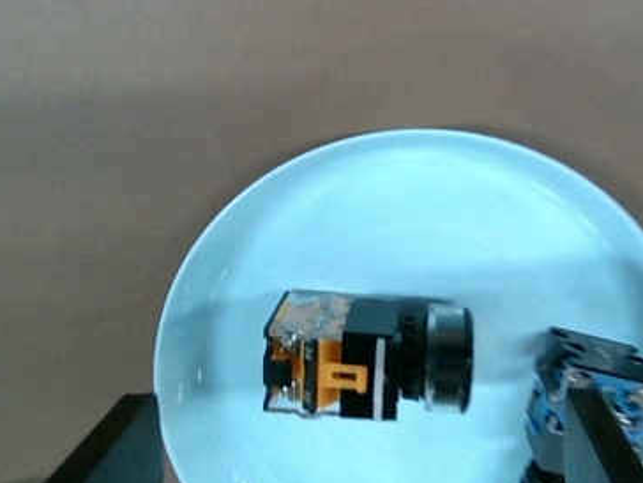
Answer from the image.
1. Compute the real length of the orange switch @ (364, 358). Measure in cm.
6.5 cm.
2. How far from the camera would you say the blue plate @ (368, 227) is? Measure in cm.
23.8 cm.
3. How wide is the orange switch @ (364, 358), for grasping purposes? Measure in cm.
4.0 cm.
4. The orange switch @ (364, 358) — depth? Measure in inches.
8.3 in.
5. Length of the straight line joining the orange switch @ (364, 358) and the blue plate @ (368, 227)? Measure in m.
0.047 m.
